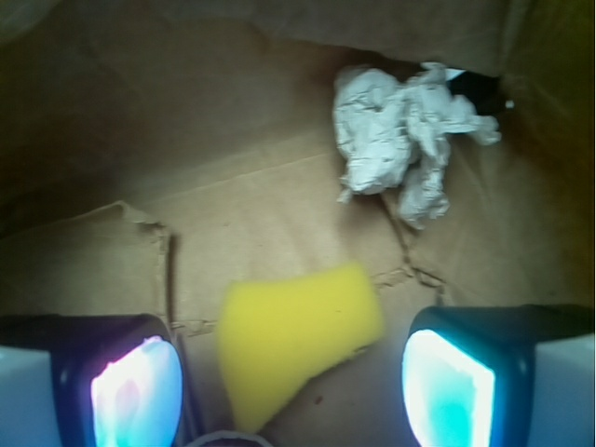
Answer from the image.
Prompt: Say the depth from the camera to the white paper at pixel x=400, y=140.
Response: 10.8 cm.

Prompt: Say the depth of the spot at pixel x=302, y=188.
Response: 14.2 cm.

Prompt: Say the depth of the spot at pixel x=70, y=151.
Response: 12.1 cm.

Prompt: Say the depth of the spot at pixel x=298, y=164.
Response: 14.5 cm.

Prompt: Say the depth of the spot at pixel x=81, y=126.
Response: 11.6 cm.

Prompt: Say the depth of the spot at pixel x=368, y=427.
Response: 11.2 cm.

